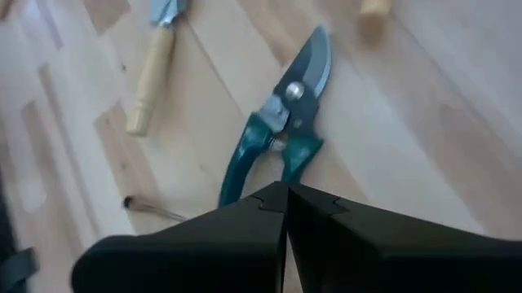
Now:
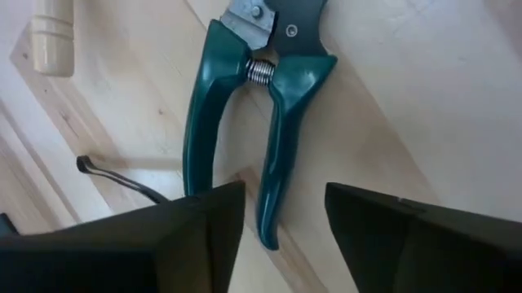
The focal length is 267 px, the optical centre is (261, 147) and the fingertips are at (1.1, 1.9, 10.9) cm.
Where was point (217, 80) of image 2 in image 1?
[250, 146]
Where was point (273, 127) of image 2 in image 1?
[283, 179]
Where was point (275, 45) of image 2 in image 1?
[287, 130]
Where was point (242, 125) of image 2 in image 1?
[260, 179]
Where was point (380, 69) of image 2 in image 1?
[349, 150]
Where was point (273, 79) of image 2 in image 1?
[285, 150]
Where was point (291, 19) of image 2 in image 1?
[298, 116]
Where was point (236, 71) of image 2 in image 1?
[263, 143]
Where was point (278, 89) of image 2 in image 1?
[287, 156]
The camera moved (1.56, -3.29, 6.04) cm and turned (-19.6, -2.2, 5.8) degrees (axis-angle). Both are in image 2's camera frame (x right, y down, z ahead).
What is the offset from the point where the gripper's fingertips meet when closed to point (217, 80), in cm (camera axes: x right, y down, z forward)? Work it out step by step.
Same point in image 1: (250, 146)
Lens distortion: small
Without the rotation = (250, 146) rotated by (19.6, 2.2, -5.8) degrees = (255, 52)
Parallax in x = 255 − 217 = 38 px
Pixels from centre = 255 − 261 = -6 px
Depth = (focal length × move right − pixels from centre × move ahead) ÷ parallax = (267 × 1.56 − (-6) × 6.04) ÷ 38 = (416.52 − (-36.24)) ÷ 38 = 452.76 ÷ 38 = 11.9 cm
Right of the camera = (x − centre x) × depth ÷ focal length = (217 − 261) × 11.9 ÷ 267 = -2.0 cm
Down from the camera = (y − centre y) × depth ÷ focal length = (80 − 147) × 11.9 ÷ 267 = -3.0 cm
Offset = (right, down, depth) − fingertips = (-2.0, -3.0, 11.9) − (1.1, 1.9, 10.9) = (-3.1, -4.9, 1.0) cm
Is that point where the fingertips would close? no
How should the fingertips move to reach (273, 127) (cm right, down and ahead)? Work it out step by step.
Same point in image 1: (283, 179)
Lens distortion: small
Without the rotation = (283, 179) rotated by (19.6, 2.2, -5.8) degrees = (292, 84)
Parallax in y = 84 − 127 = -43 px
Pixels from centre = 84 − 147 = -63 px
Depth = (focal length × move down − pixels from centre × move ahead) ÷ parallax = (267 × (-3.29) − (-63) × 6.04) ÷ (-43) = (-878.43 − (-380.52)) ÷ (-43) = -497.91 ÷ (-43) = 11.6 cm
Right of the camera = (x − centre x) × depth ÷ focal length = (273 − 261) × 11.6 ÷ 267 = 0.5 cm
Down from the camera = (y − centre y) × depth ÷ focal length = (127 − 147) × 11.6 ÷ 267 = -0.9 cm
Offset = (right, down, depth) − fingertips = (0.5, -0.9, 11.6) − (1.1, 1.9, 10.9) = (-0.6, -2.8, 0.7) cm
Is that point where the fingertips would close? no
